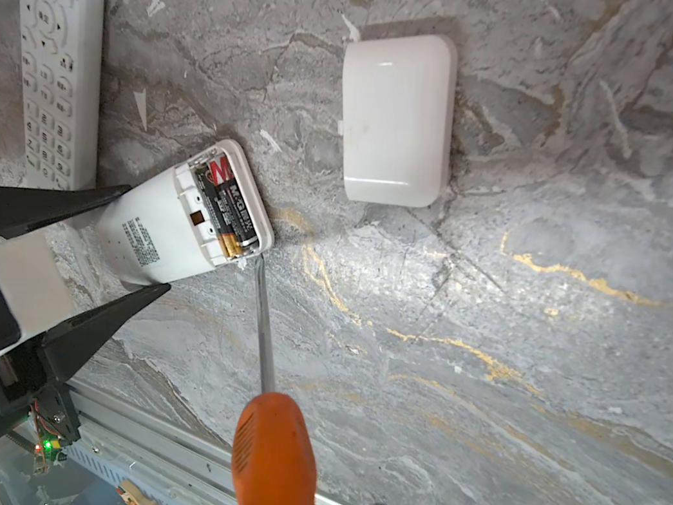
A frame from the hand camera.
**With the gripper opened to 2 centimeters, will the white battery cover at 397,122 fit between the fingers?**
no

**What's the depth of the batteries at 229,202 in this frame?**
Estimated at 20.7 centimeters.

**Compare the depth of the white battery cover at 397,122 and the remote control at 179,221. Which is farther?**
The remote control is farther.

